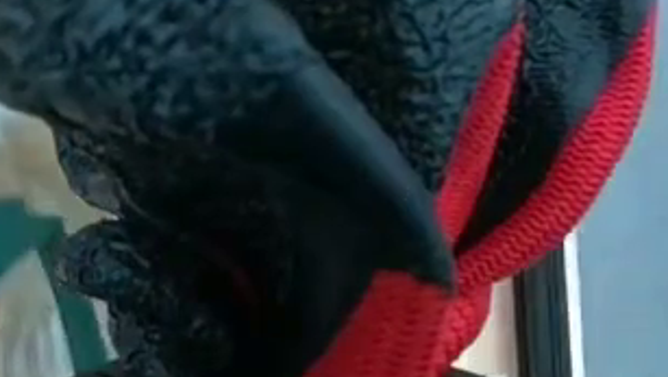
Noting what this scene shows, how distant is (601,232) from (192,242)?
5.255ft

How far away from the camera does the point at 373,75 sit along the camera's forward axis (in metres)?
0.077

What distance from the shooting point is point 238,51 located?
0.068 metres

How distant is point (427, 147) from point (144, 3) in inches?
1.29

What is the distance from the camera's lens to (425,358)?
0.075 m

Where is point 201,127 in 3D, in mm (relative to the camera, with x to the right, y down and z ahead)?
(-13, -6, 68)

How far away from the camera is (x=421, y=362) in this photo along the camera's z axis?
0.245 feet

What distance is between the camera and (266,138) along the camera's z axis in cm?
7.0

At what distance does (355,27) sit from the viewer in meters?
0.077

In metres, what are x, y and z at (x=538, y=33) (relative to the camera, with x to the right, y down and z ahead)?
(0.024, -0.018, 0.094)

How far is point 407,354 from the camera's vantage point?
7.5 centimetres

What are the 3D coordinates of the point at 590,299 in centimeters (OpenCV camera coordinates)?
(51.3, 23.1, 155.5)

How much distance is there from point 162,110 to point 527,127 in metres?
0.047

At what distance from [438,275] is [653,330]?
5.554 feet

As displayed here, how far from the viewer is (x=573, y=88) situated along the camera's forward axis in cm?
9.5

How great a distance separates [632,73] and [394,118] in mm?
38

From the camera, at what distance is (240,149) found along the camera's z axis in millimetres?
70
